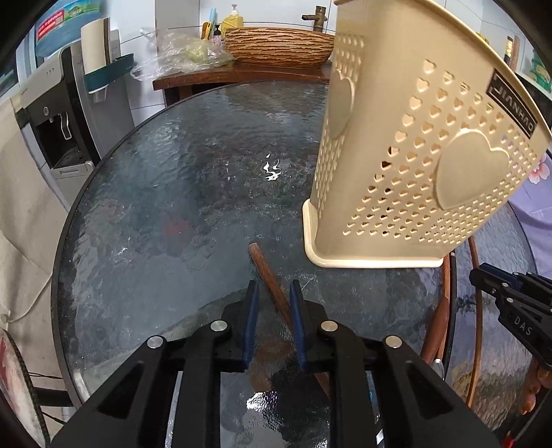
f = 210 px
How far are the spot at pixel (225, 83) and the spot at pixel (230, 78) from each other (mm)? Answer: about 30 millimeters
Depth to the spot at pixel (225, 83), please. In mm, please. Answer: about 510 millimeters
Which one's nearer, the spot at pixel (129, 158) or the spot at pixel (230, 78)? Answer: the spot at pixel (129, 158)
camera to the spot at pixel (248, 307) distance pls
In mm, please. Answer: about 87 millimeters
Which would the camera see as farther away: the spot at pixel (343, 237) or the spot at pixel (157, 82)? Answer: the spot at pixel (157, 82)
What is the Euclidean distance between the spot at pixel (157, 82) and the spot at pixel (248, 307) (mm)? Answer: about 734 millimeters
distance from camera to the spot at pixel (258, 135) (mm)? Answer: about 245 millimeters
